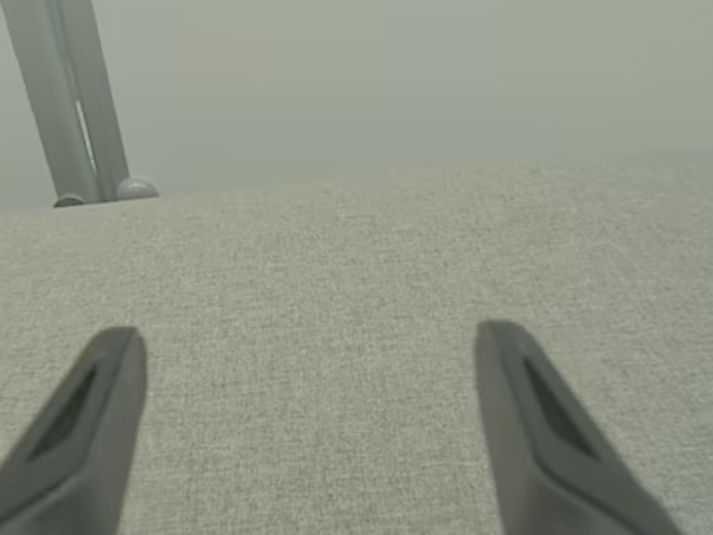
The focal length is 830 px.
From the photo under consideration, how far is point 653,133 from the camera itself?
783mm

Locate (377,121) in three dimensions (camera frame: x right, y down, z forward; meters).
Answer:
(0.017, -0.129, 0.745)

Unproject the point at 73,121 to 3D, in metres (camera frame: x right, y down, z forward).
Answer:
(-0.250, -0.128, 0.709)

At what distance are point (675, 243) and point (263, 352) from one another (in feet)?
0.63

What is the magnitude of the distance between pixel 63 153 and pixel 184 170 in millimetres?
109

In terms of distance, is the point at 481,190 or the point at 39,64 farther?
the point at 39,64

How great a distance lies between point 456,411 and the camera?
28.8 cm

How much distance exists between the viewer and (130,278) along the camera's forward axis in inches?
14.39

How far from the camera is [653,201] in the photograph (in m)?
0.41

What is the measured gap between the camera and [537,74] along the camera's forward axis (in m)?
0.74

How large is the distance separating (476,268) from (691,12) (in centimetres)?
48.6

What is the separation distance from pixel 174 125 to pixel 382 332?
18.03 inches

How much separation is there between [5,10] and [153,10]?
0.12 metres

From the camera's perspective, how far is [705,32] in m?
0.74

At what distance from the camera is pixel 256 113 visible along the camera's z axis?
72.7cm

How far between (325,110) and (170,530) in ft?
1.76

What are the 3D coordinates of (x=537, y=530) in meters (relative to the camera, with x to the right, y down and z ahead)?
(0.019, 0.028, 0.088)

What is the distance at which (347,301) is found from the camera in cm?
34.4

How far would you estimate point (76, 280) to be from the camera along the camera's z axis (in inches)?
14.34
